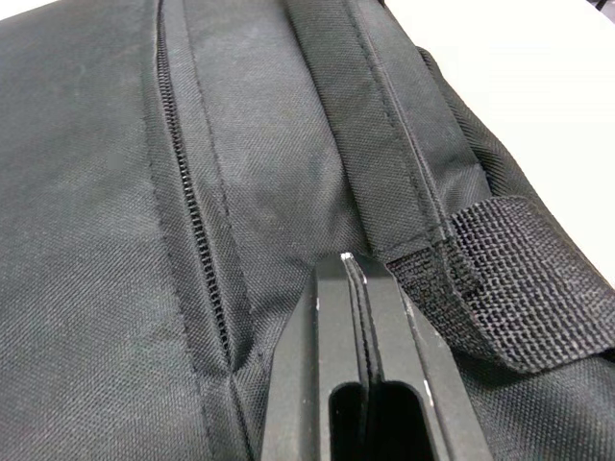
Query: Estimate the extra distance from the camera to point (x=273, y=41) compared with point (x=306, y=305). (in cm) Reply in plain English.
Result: Point (x=273, y=41) is farther by 6.0 cm.
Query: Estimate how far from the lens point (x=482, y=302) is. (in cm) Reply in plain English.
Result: It's 8.4 cm away.
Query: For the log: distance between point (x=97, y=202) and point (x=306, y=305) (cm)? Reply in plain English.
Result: It comes to 7.0 cm.
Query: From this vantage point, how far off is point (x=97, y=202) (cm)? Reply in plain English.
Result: Approximately 10.4 cm.
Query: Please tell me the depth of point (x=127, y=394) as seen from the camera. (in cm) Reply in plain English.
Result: Close to 8.0 cm.
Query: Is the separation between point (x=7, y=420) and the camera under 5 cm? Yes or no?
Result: no
